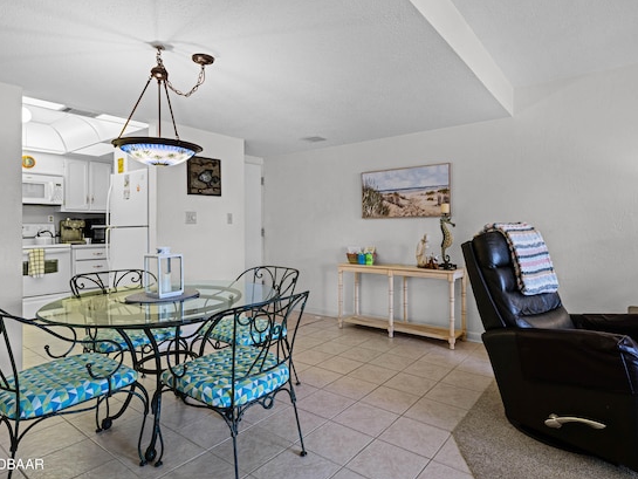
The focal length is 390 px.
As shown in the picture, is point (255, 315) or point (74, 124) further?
point (74, 124)

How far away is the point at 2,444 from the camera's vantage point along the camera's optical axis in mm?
2101

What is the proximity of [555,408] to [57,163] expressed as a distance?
616 cm

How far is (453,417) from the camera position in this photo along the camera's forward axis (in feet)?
7.69

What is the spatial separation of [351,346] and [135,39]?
119 inches

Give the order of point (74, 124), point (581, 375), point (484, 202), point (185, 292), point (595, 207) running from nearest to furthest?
1. point (581, 375)
2. point (185, 292)
3. point (595, 207)
4. point (484, 202)
5. point (74, 124)

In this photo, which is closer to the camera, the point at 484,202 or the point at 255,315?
the point at 255,315

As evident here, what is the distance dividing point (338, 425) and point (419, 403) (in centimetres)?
61

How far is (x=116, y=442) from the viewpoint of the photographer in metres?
2.11

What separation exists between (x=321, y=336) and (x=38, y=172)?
14.3 ft

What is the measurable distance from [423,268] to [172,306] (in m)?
2.56

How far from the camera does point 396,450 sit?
201 cm

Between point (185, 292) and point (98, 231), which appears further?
point (98, 231)

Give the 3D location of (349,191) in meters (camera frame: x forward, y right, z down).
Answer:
(4.80, 0.38, -0.59)

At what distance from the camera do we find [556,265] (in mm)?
3390

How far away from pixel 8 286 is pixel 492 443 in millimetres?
3295

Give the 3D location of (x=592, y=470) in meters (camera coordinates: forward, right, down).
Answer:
(1.80, 1.28, 1.07)

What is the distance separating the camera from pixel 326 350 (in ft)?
12.1

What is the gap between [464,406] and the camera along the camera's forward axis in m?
2.48

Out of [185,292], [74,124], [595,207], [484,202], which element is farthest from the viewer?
[74,124]

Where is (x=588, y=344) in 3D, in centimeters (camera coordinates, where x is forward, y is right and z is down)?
(179, 125, 49)

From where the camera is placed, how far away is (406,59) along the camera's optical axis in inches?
95.6

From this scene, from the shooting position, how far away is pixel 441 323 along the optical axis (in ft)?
13.4
